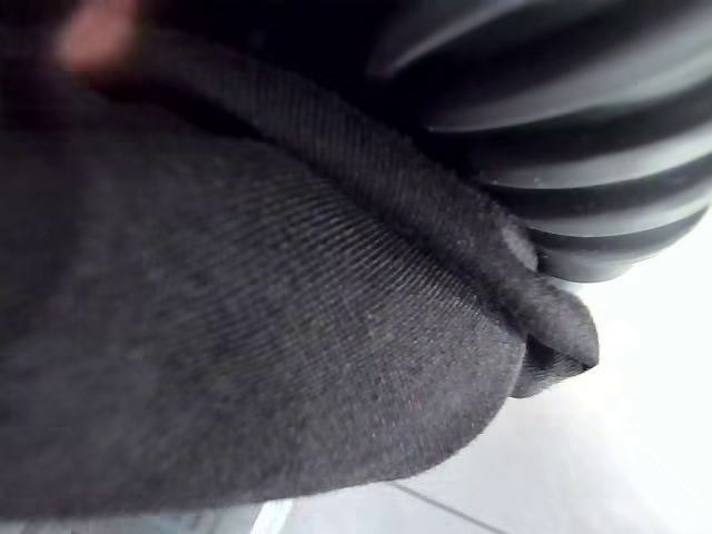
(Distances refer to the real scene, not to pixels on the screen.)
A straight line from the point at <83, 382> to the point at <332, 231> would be 3.7 cm long.
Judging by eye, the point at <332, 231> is 5.4 cm from the camera.
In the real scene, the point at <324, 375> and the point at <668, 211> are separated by 6.7 cm, point to point.
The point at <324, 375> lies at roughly 5.8 cm from the camera.
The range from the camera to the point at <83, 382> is 4.0 cm.
